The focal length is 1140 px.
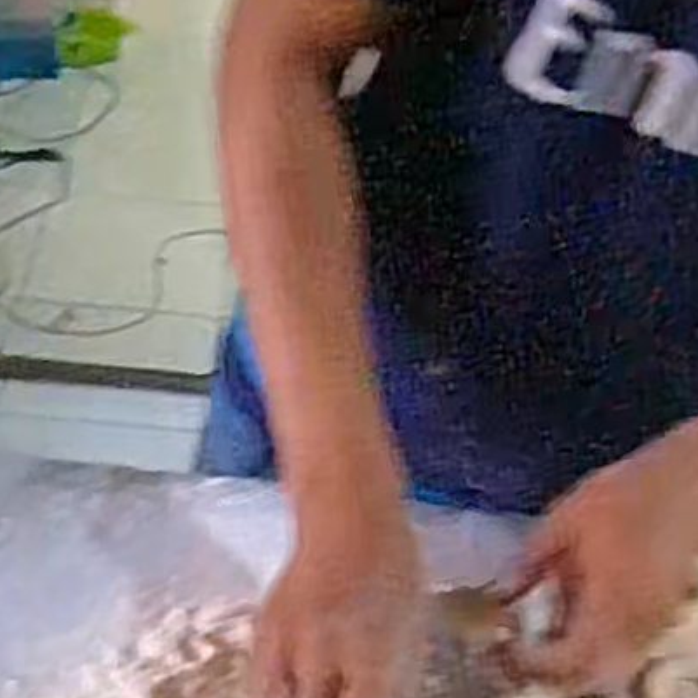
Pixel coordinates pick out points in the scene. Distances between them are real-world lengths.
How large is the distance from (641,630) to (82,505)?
14.20 inches

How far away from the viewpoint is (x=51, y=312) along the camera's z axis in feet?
8.219

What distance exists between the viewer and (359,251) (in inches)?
27.58

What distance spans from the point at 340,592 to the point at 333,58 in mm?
297

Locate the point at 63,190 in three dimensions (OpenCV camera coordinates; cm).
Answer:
(-68.5, -37.2, 277.8)

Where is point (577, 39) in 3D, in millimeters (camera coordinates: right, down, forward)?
(112, -151, 596)

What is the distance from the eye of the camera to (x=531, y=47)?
0.610 m

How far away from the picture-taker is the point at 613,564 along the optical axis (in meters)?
0.618

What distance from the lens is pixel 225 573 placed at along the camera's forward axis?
27.77 inches

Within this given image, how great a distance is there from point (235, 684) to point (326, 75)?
0.349 m

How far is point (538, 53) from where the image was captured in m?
0.609

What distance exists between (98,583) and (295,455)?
0.161m

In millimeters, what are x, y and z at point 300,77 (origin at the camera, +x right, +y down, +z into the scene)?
(-28, -148, 656)

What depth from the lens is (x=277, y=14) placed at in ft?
2.116

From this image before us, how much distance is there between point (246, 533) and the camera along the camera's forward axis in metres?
0.727

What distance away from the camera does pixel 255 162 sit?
661mm

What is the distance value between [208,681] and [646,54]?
0.410 metres
